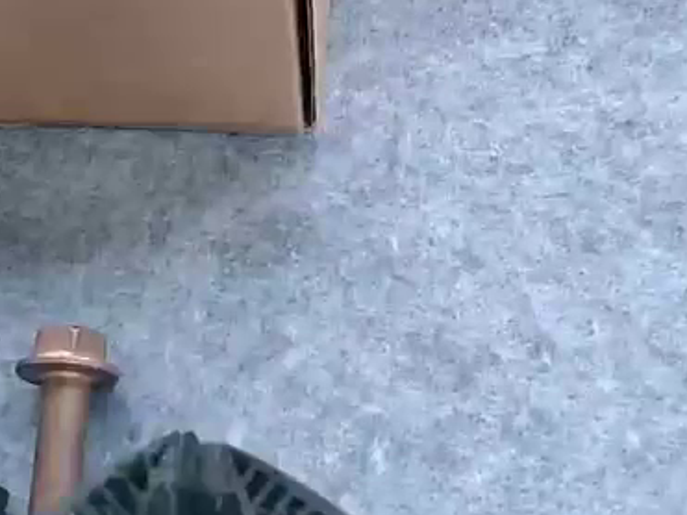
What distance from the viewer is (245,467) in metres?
0.12

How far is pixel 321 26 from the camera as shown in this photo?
0.617 ft

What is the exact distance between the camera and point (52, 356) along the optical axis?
162 mm

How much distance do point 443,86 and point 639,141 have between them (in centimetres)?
4.7

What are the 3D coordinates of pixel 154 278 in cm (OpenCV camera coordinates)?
(-4.2, 0.5, 18.5)

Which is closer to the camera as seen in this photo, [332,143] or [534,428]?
[534,428]

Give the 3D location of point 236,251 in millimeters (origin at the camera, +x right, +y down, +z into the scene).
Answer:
(-24, -1, 188)

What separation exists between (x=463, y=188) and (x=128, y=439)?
0.09m

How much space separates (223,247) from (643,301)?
3.58 inches

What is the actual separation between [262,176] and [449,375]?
6.4cm

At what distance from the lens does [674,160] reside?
198 mm

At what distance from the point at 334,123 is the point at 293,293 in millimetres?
46

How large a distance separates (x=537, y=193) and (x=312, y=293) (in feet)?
0.18

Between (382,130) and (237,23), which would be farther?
(382,130)

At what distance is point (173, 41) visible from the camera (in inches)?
6.71

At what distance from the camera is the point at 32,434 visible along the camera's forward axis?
6.66 inches

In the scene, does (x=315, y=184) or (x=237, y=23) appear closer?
(x=237, y=23)

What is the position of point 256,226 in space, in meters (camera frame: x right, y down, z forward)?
(-0.020, -0.007, 0.191)

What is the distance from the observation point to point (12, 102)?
191 mm

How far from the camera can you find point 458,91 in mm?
207

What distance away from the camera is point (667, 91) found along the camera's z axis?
0.21 metres
